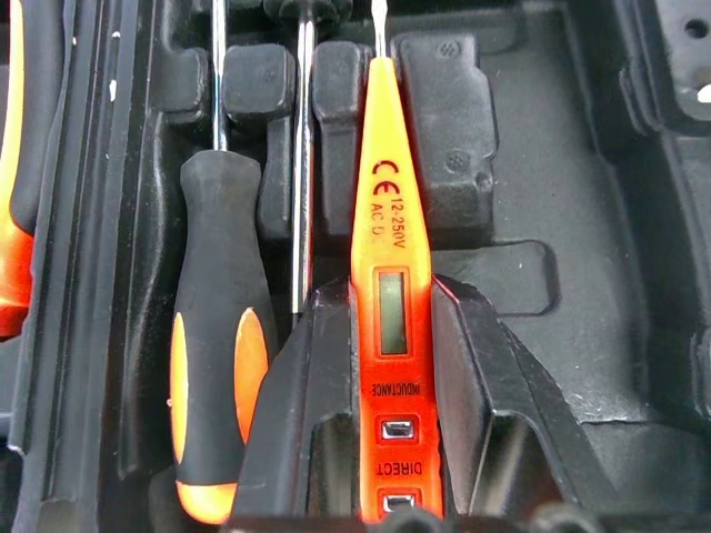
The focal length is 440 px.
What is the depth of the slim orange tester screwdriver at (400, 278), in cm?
9.2
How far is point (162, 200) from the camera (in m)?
0.103
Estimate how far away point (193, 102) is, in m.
0.108
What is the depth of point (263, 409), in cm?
6.2
